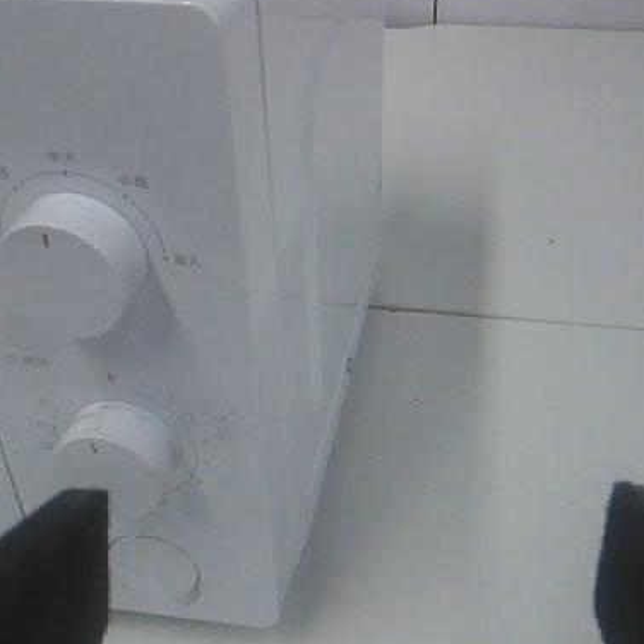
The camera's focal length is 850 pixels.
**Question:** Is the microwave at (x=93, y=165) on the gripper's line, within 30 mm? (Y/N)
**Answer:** N

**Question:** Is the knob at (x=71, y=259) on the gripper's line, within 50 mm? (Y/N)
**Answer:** N

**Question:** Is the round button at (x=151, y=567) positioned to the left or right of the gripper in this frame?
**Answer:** left

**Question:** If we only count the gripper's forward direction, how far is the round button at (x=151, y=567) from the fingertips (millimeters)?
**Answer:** 166 mm

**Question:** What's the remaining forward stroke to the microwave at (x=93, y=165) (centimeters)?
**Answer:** 12.6 cm

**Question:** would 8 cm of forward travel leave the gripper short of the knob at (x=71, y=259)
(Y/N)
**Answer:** Y

